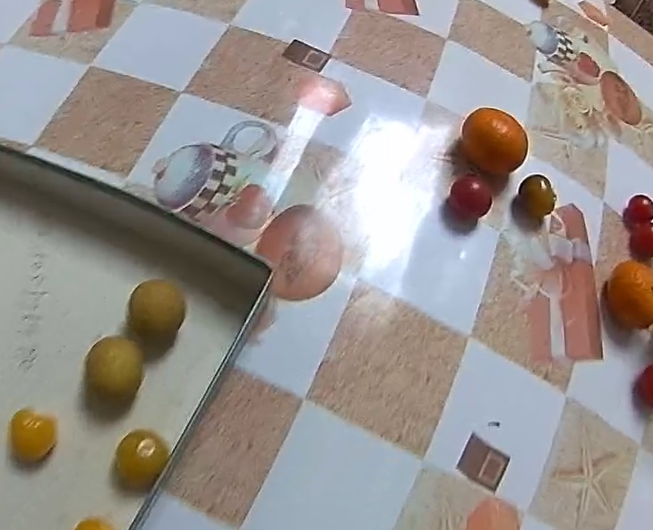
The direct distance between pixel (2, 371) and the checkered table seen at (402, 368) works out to 0.190 meters.
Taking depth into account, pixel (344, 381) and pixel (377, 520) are 0.065 meters apart.
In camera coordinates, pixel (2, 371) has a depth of 0.219 meters.
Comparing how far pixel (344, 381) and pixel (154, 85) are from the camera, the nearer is pixel (344, 381).
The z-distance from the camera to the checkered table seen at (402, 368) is 0.260 meters.
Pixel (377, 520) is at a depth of 0.230 meters.
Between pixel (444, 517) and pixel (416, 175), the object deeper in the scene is pixel (416, 175).
